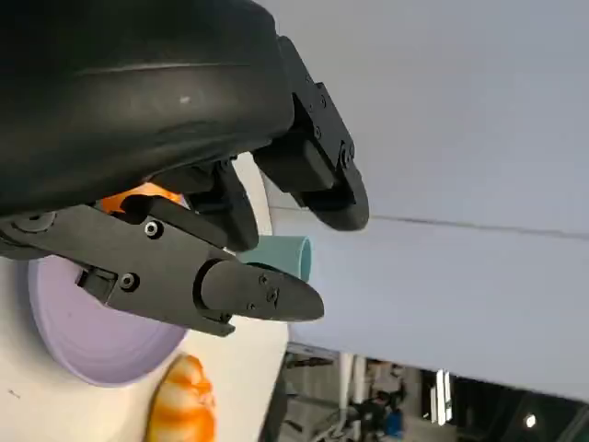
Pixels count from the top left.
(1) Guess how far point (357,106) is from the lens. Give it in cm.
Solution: Depth: 47 cm.
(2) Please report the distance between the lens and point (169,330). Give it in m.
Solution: Point (169,330) sits about 0.33 m away.
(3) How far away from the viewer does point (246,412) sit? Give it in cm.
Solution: 57 cm, roughly.
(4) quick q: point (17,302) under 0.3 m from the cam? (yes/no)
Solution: yes
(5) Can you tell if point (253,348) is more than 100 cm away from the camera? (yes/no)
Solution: no
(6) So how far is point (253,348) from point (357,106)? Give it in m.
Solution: About 0.41 m apart.
